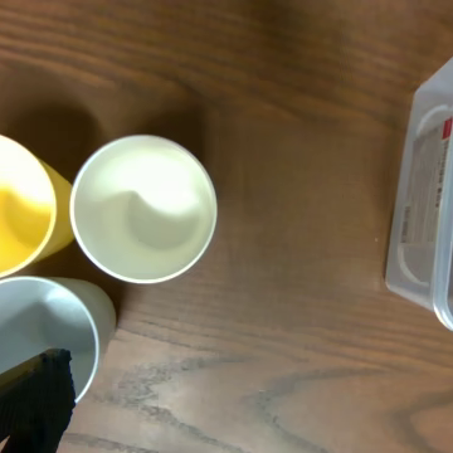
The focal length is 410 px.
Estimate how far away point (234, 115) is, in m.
0.307
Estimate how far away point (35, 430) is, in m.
0.083
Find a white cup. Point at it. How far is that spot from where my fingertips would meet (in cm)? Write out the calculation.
Where the fingertips would meet: at (258, 371), depth ≈ 9.5 cm
White cup: at (142, 203), depth ≈ 29.5 cm
Forward = object depth - fingertip depth = 29.5 - 9.5 = 20.0 cm
Right of the fingertips ≈ -8.5 cm
Down from the fingertips ≈ -5.1 cm
Distance = √(forward² + right² + down²) = √(20.0² + (-8.5)² + (-5.1)²) = 22.3 cm
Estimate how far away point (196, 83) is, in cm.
30.4
